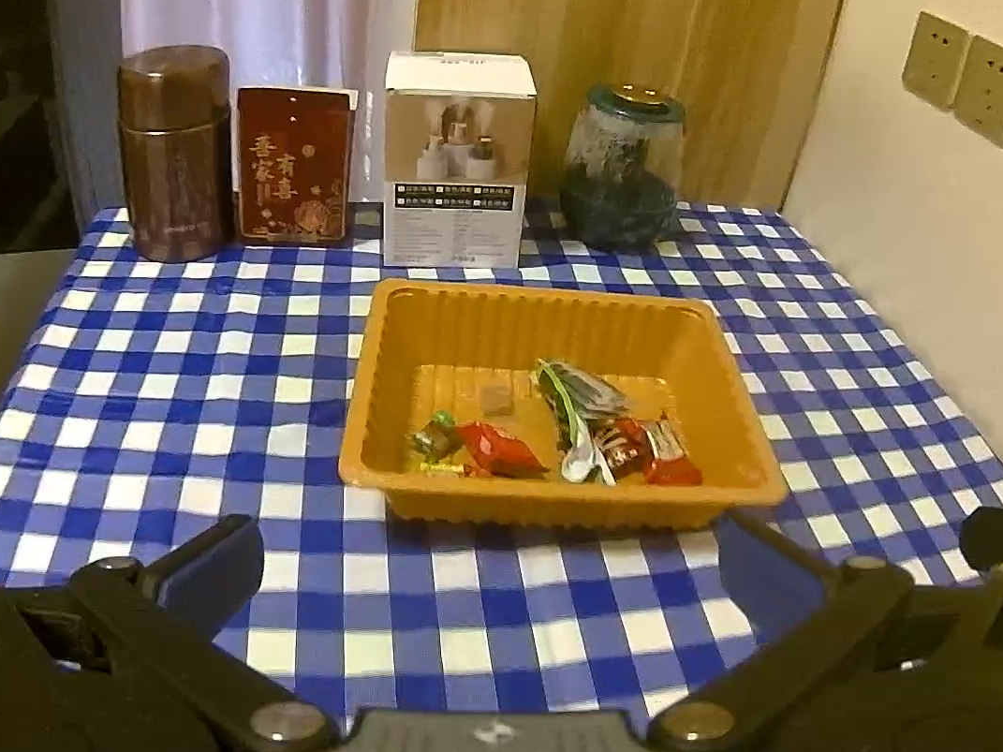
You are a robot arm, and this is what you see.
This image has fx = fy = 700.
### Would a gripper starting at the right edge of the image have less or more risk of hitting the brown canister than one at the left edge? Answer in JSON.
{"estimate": "less"}

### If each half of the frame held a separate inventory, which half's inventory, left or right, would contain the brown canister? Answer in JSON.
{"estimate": "left"}

